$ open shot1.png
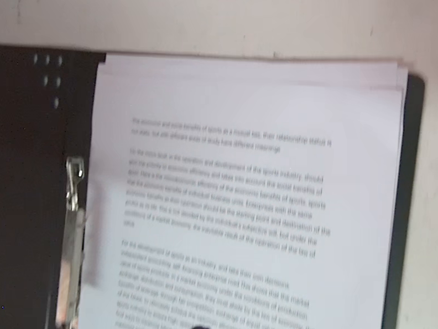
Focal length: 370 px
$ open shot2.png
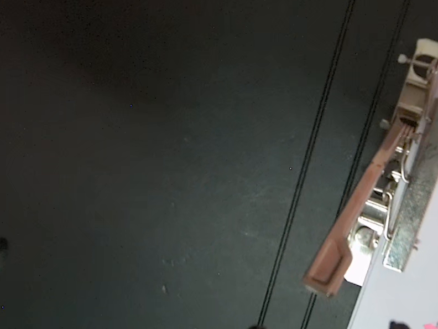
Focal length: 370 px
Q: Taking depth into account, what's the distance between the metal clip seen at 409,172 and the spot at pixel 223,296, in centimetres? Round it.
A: 10 cm.
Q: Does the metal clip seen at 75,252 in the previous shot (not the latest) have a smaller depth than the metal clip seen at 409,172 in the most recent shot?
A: No.
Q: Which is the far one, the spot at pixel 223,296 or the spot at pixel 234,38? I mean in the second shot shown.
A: The spot at pixel 223,296.
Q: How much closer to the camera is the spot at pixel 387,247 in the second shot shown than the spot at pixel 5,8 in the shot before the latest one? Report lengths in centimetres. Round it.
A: 22 cm.
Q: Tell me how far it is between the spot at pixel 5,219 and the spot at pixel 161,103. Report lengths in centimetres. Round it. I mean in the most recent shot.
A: 11 cm.
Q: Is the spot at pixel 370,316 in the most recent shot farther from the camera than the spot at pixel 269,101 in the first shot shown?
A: No.
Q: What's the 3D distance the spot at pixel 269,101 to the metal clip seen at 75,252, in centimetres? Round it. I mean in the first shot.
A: 18 cm.
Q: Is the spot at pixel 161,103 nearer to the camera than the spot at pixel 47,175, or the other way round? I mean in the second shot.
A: The spot at pixel 161,103.
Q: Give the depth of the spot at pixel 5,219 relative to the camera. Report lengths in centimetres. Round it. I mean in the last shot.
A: 23 cm.
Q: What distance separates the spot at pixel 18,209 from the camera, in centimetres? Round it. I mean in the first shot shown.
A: 36 cm.
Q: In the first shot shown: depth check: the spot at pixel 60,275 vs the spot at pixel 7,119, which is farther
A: The spot at pixel 7,119.
